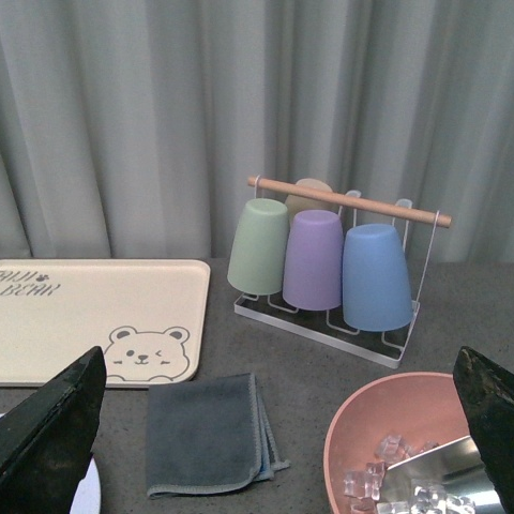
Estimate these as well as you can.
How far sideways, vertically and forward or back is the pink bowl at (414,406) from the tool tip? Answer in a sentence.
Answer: Seen from the gripper's frame, the fingertips reach the pink bowl at (414,406) by moving 15.2cm right, 23.2cm down and 18.9cm forward.
